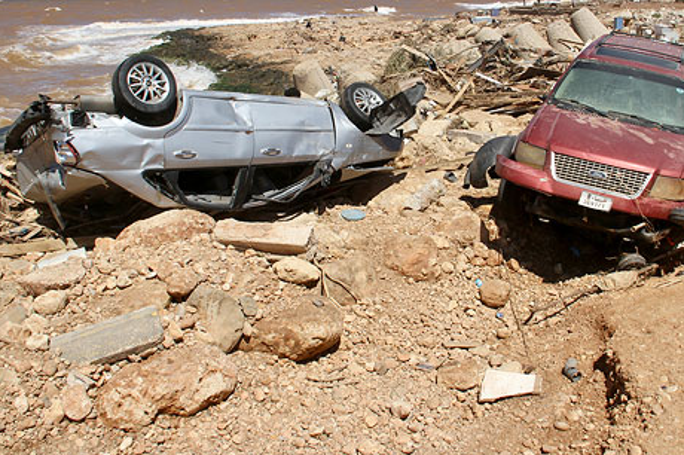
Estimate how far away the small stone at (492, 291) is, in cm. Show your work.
Opposite edges: (478, 293), (510, 293)
Actual span ≈ 31.5 cm
Span in the image = 510 − 478 = 32 px
Focal length ≈ 590 px
Distance from the camera = focal length × actual span ÷ span in the image = 590 × 31.5 ÷ 32 = 580.8 cm
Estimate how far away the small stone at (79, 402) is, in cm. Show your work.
Opposite edges: (77, 384), (77, 422)
Actual span ≈ 25.7 cm
Span in the image = 422 − 384 = 38 px
Distance from the camera = focal length × actual span ÷ span in the image = 590 × 25.7 ÷ 38 = 399.0 cm
